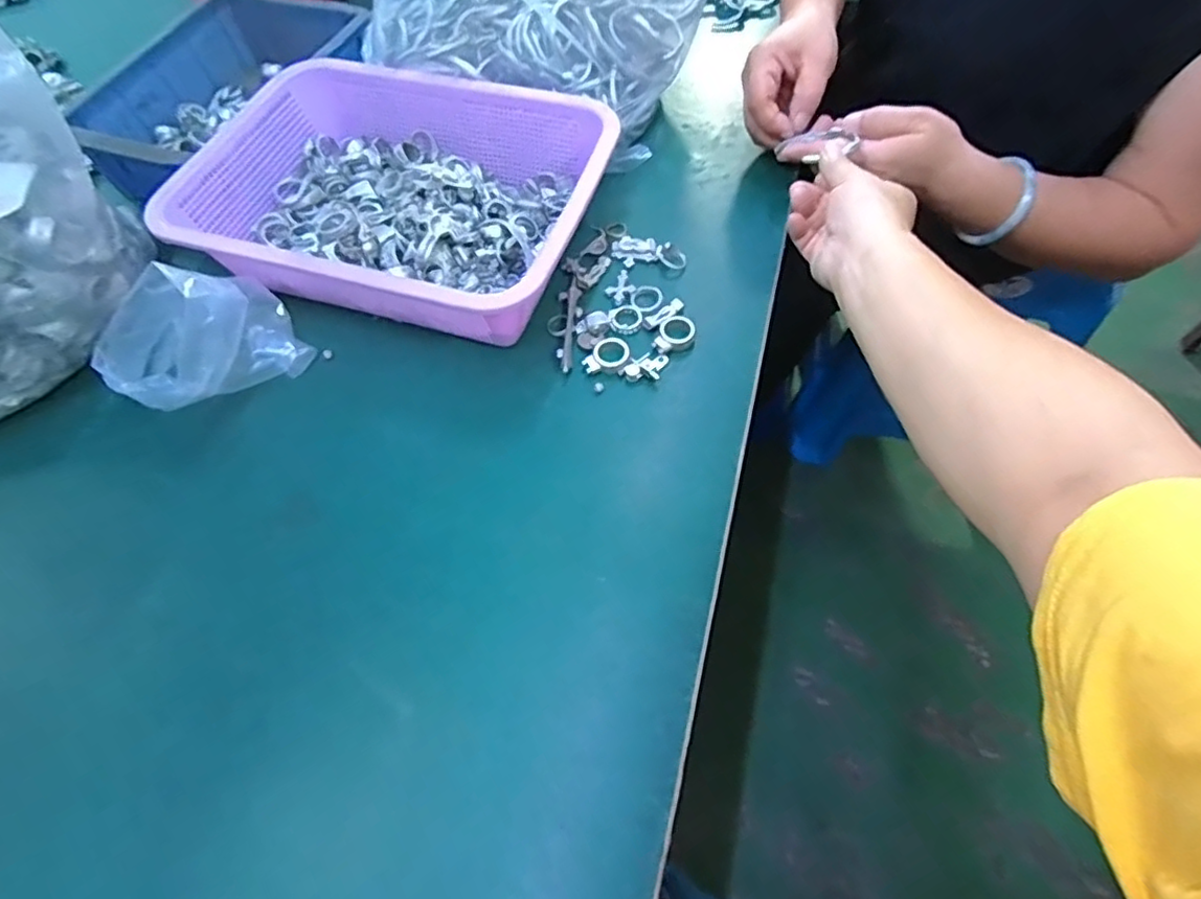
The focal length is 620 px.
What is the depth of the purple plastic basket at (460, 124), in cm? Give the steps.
Edge pixels: (199, 150), (570, 242)
Actual size ≈ 30.5 cm
Apparent size = √((570 - 199)² + (242 - 150)²) = 382 px
Depth = focal length · actual size / apparent size = 620 · 30.5 / 382 = 49.5 cm
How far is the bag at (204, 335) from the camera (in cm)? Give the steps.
Edge pixels: (106, 327), (310, 364)
Actual size ≈ 14.5 cm
Apparent size = √((310 - 106)² + (364 - 327)²) = 207 px
Depth = focal length · actual size / apparent size = 620 · 14.5 / 207 = 43.4 cm
